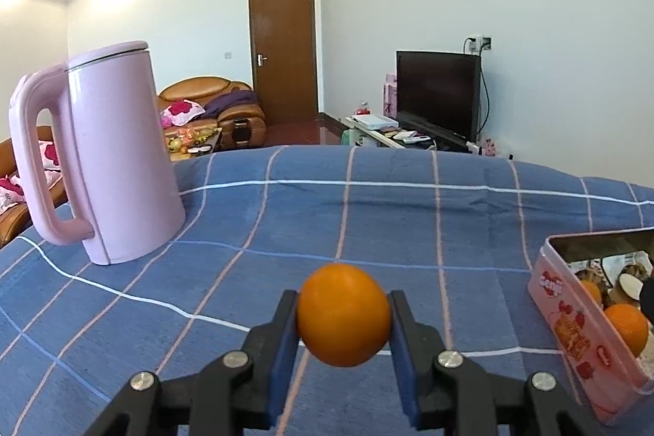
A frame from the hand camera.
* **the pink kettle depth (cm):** 21
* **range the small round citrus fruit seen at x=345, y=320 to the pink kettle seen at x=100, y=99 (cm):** 28
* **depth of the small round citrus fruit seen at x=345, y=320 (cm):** 10
